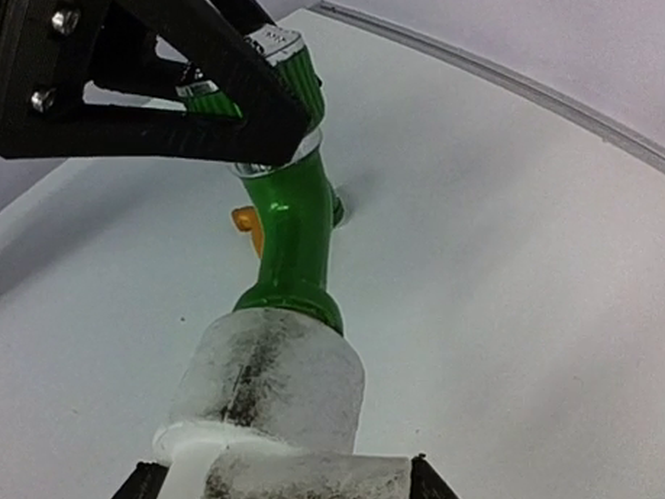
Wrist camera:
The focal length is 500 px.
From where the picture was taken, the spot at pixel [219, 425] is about 7 centimeters away.
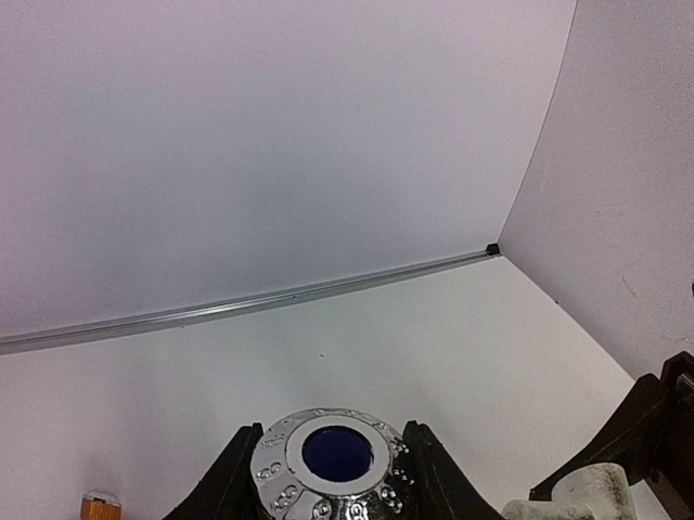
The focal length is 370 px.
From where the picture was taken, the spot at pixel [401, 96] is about 46 centimeters away.
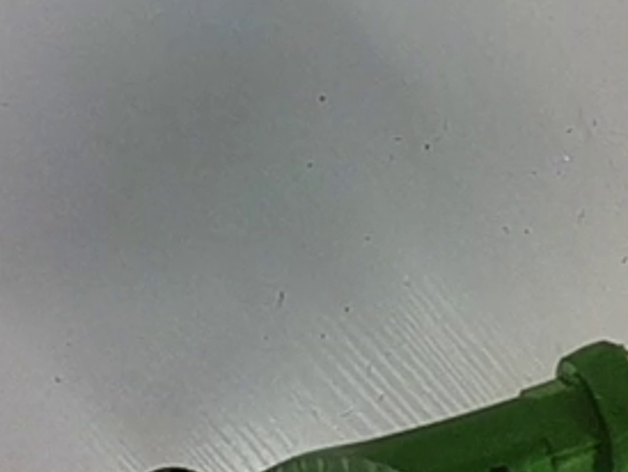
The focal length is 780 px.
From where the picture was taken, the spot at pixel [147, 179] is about 30 centimeters away.
